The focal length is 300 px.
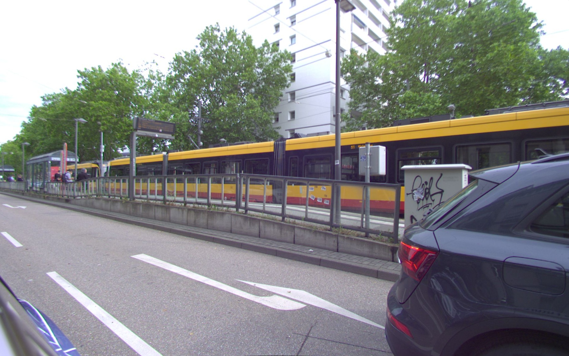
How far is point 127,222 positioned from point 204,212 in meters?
3.81

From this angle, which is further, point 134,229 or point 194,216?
point 134,229

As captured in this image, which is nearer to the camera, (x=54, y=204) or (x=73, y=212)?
(x=73, y=212)

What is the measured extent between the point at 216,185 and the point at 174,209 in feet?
27.3

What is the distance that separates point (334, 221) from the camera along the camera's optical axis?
6283 millimetres

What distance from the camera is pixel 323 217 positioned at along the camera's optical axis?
22.1 ft

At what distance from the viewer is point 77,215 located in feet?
41.9

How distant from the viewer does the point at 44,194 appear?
21.3 metres

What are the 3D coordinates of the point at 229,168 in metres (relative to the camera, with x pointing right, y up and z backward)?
(-3.49, 0.60, -20.28)

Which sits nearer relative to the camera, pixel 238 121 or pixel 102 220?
pixel 102 220

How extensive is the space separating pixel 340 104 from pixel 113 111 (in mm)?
41677

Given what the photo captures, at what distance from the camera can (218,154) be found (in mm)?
17258

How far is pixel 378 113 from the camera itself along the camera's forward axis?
33.0 m

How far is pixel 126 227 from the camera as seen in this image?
9378 mm

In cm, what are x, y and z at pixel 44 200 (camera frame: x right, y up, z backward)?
(-1646, -161, -2061)

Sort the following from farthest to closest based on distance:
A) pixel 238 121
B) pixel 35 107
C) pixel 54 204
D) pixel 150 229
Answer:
pixel 35 107
pixel 238 121
pixel 54 204
pixel 150 229

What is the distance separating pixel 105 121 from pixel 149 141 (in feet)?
22.1

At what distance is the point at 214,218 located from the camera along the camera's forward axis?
25.1 ft

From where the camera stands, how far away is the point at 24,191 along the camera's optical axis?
86.8 feet

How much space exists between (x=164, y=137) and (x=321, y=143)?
661 centimetres

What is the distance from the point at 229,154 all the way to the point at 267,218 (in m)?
10.6

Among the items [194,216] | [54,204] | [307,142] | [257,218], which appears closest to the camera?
[257,218]

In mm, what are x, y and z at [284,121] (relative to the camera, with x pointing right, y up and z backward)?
(674, 8130, -44552)
